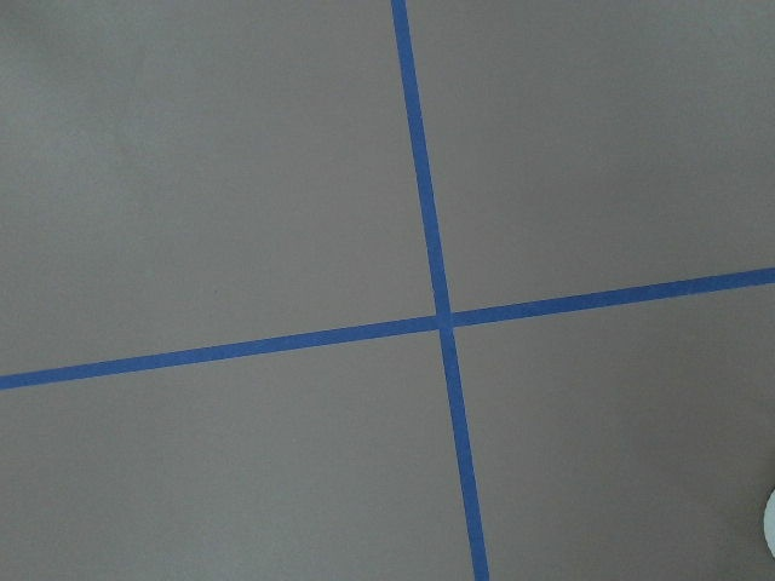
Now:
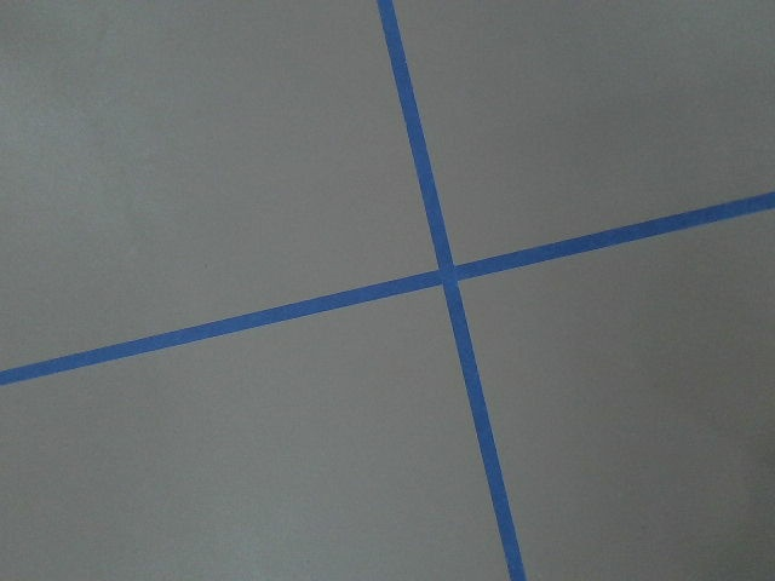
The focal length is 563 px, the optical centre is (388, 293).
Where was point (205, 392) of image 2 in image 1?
[202, 413]
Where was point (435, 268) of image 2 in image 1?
[432, 313]
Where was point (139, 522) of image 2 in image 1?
[127, 533]
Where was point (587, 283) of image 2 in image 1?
[577, 341]
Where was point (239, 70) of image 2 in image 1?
[264, 111]
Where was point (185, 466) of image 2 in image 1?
[177, 482]
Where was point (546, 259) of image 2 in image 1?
[539, 314]
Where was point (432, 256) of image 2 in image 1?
[431, 301]
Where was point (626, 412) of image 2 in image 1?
[605, 468]
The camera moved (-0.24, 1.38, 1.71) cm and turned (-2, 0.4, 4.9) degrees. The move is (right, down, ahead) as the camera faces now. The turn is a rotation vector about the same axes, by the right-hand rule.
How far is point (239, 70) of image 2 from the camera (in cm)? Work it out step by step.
In image 1: (264, 111)
Lens distortion: small
Corrected for the turn = (264, 111) rotated by (2, -0.4, -4.9) degrees = (242, 100)
Disparity in y = 100 − 70 = 30 px
Pixels from centre = 100 − 293 = -193 px
Depth = (focal length × move down − pixels from centre × move ahead) ÷ disparity = (563 × 1.38 − (-193) × 1.71) ÷ 30 = (776.94 − (-330.03)) ÷ 30 = 1106.97 ÷ 30 = 36.9 cm
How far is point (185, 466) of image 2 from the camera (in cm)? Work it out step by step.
In image 1: (177, 482)
Lens distortion: small
Corrected for the turn = (177, 482) rotated by (2, -0.4, -4.9) degrees = (191, 478)
Disparity in y = 478 − 466 = 12 px
Pixels from centre = 478 − 293 = 185 px
Depth = (focal length × move down − pixels from centre × move ahead) ÷ disparity = (563 × 1.38 − 185 × 1.71) ÷ 12 = (776.94 − 316.35) ÷ 12 = 460.59 ÷ 12 = 38.4 cm
